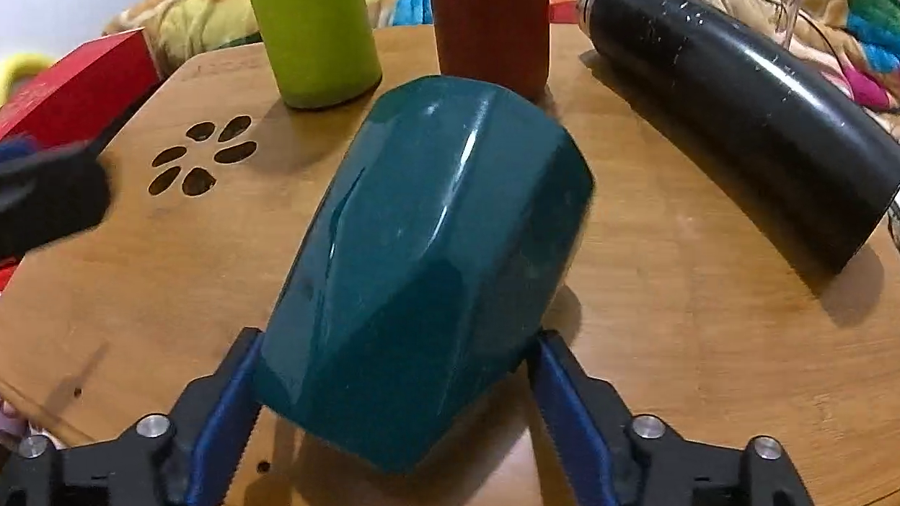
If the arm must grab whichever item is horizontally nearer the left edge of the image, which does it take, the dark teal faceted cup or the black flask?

The dark teal faceted cup

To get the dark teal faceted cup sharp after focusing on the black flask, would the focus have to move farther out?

No

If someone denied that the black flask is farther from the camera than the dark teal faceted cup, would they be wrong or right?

Wrong

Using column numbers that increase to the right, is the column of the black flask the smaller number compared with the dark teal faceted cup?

No

